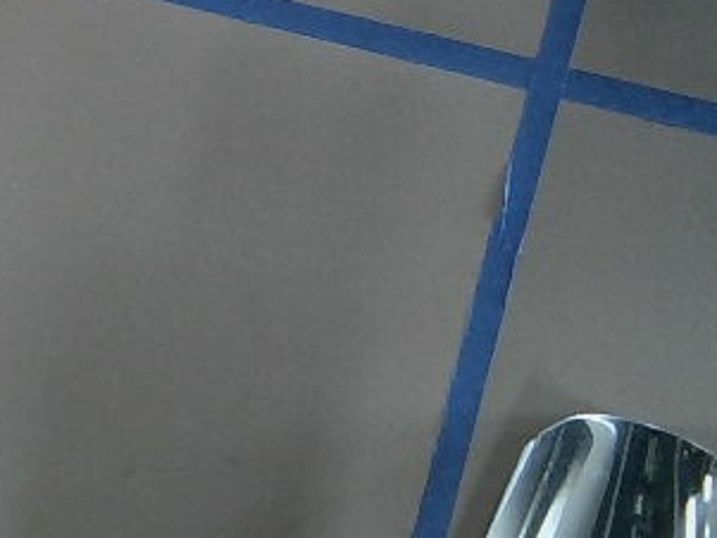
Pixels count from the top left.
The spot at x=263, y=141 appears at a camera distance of 34.4 cm.
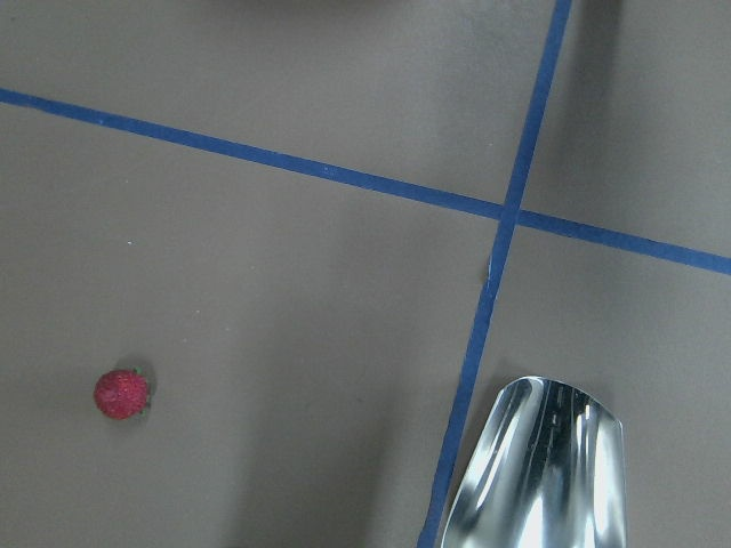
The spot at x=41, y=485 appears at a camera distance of 35.0 cm.
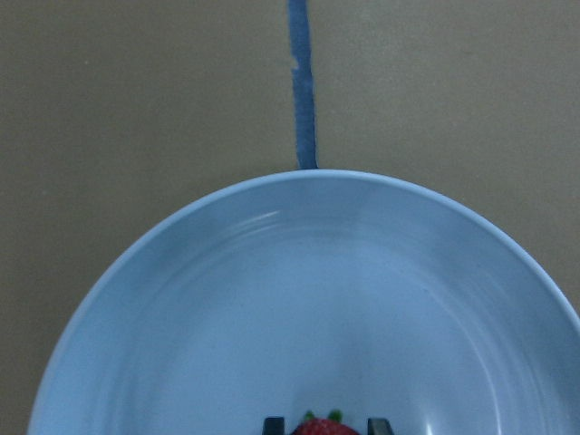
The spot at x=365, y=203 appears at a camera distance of 16.7 cm.
